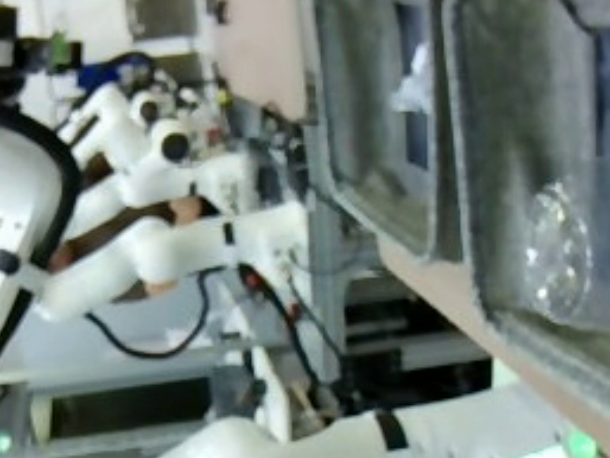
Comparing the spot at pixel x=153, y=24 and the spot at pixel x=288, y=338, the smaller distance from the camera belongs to the spot at pixel x=288, y=338.
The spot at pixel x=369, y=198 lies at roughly 84.0 centimeters from the camera.
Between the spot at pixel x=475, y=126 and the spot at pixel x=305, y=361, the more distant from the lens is the spot at pixel x=305, y=361.
